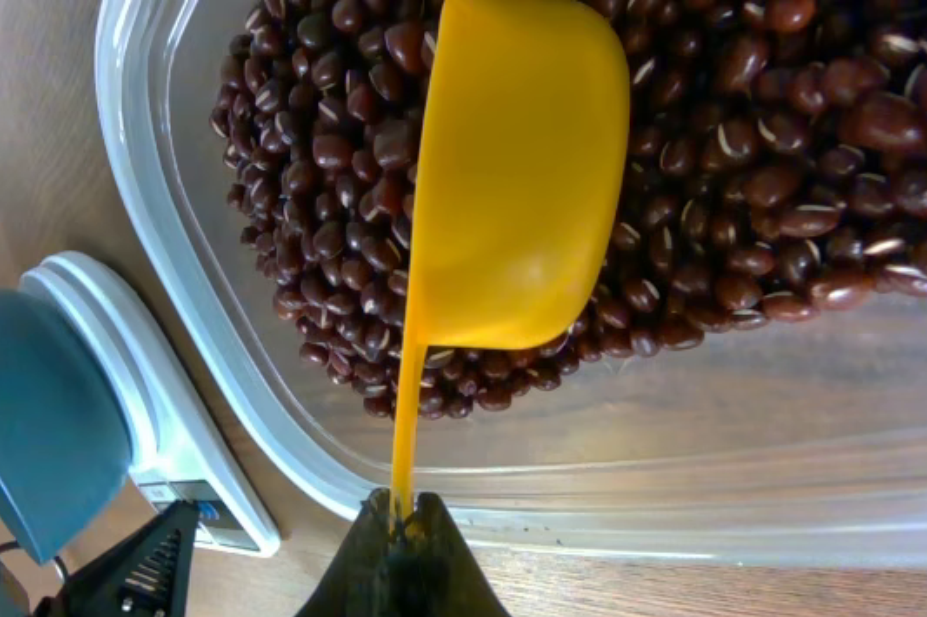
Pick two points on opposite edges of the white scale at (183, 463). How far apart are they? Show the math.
Physical size ≈ 21.4 cm
Edges: (57, 254), (233, 552)
Size in the image = √((233 − 57)² + (552 − 254)²) = 346 px
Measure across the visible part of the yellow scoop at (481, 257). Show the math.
Physical size ≈ 3.0 cm
Edges: (413, 249), (597, 272)
Size in the image = √((597 − 413)² + (272 − 249)²) = 185 px
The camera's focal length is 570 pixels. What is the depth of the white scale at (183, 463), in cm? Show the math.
Depth = focal length × physical size ÷ size in the image = 570 × 21.4 ÷ 346 = 35.3 cm
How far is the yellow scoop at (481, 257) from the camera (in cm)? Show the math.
Depth = focal length × physical size ÷ size in the image = 570 × 3.0 ÷ 185 = 9.2 cm
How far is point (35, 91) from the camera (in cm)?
32.0
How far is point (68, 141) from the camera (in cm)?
31.8
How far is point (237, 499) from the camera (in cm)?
32.5
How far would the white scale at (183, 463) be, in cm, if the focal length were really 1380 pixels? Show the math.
Depth = focal length × physical size ÷ size in the image = 1380 × 21.4 ÷ 346 = 85.4 cm
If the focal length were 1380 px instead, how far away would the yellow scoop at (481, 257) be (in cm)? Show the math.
Depth = focal length × physical size ÷ size in the image = 1380 × 3.0 ÷ 185 = 22.4 cm
